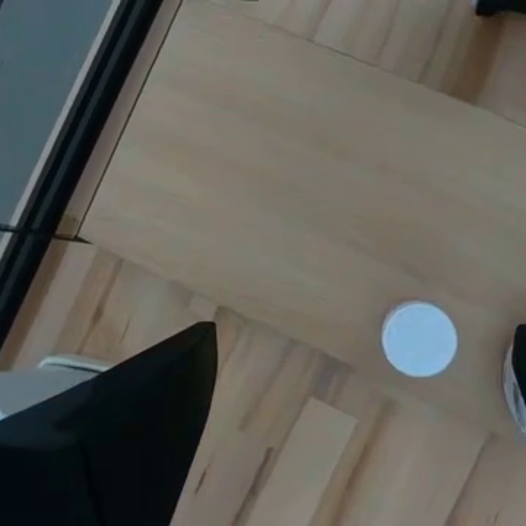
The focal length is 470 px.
Q: Which half of the photo should I crop off to keep the white cap seen at (418, 335), right or left?
A: left
Q: If you guide a person sharing the camera's view toward the white cap seen at (418, 335) by clock directions, with 12 straight ahead, is it closer to 9 o'clock or 3 o'clock?
A: 3 o'clock
